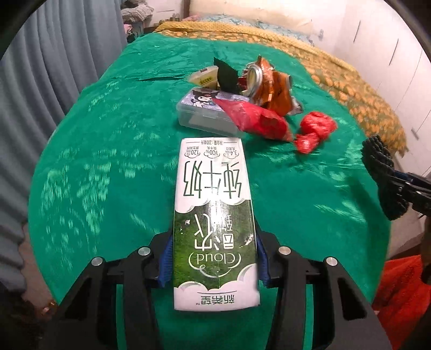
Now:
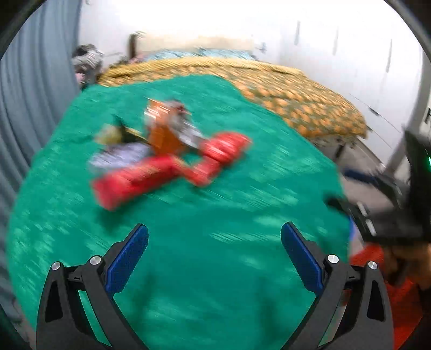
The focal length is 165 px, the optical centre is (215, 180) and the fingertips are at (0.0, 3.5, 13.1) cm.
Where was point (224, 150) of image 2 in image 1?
[323, 128]
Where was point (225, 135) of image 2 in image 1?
[321, 115]
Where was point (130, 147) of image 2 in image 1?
[227, 95]
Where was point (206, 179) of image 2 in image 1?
[309, 149]
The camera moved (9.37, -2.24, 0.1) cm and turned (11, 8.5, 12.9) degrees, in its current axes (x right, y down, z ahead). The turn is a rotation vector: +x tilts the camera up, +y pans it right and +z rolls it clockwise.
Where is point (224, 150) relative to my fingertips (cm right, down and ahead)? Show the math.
Same point in image 1: (323, 128)
Lens distortion: too large to triangulate
Depth ~ 22.4 cm
Right of the camera = (x - centre x) * depth / focal length = (224 - 215) * 22.4 / 165 = 1.2 cm
Down from the camera = (y - centre y) * depth / focal length = (150 - 180) * 22.4 / 165 = -4.1 cm
Offset = (right, down, depth) - fingertips = (1.2, -4.1, 22.4) - (0.0, 3.5, 13.1) = (1.2, -7.6, 9.3) cm
Would closing now pinch that exact spot? no
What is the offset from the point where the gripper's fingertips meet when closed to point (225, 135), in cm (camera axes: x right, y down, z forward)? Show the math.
Same point in image 1: (321, 115)
Lens distortion: too large to triangulate
Depth ~ 24.5 cm
Right of the camera ~ 1.6 cm
Down from the camera ~ -6.9 cm
Offset = (right, down, depth) - fingertips = (1.6, -6.9, 24.5) - (0.0, 3.5, 13.1) = (1.6, -10.4, 11.4) cm
Would closing now pinch that exact spot? no
